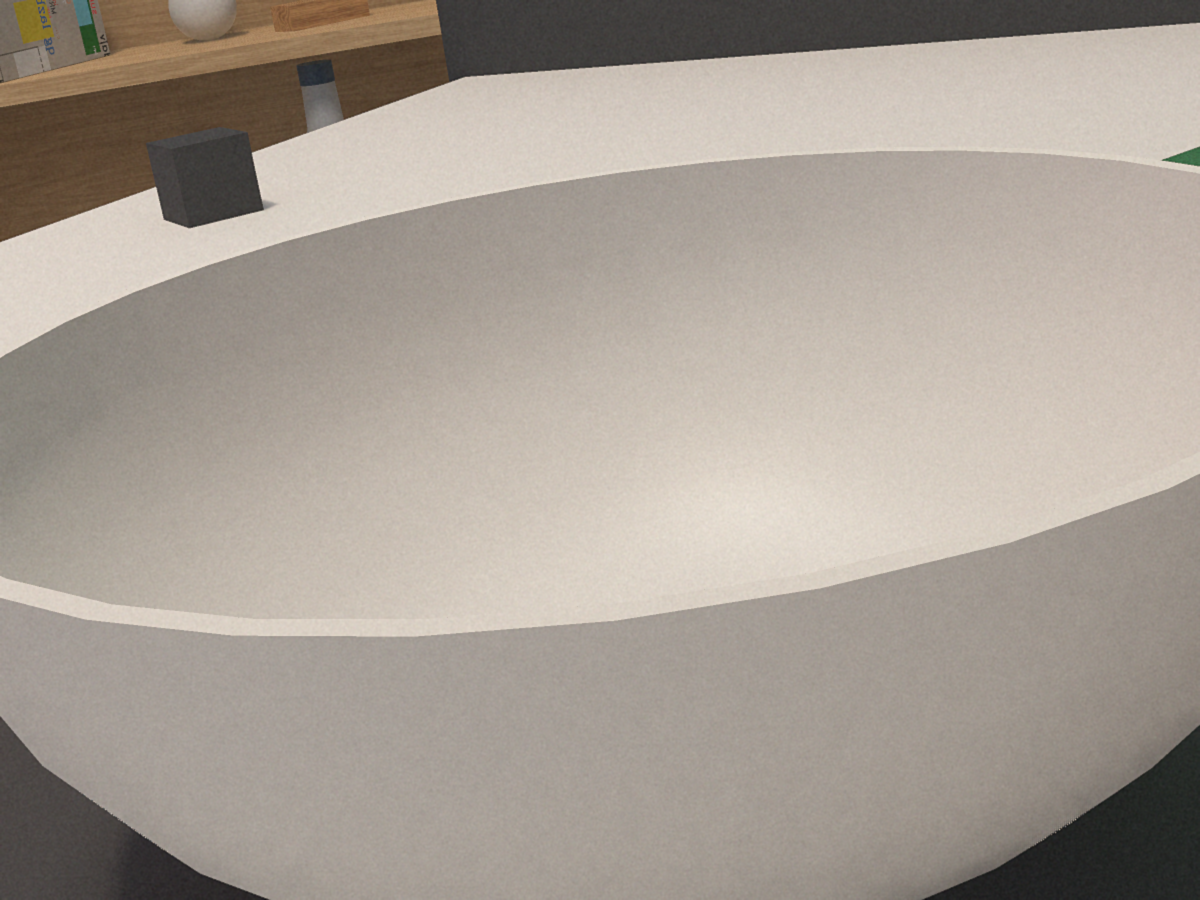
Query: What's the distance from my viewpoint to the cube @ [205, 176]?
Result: 26.2 in
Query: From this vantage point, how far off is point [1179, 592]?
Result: 5.6 in
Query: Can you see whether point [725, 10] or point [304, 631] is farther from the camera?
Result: point [725, 10]
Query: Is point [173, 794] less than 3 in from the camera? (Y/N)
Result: N
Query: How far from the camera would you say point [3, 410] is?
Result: 9.1 in
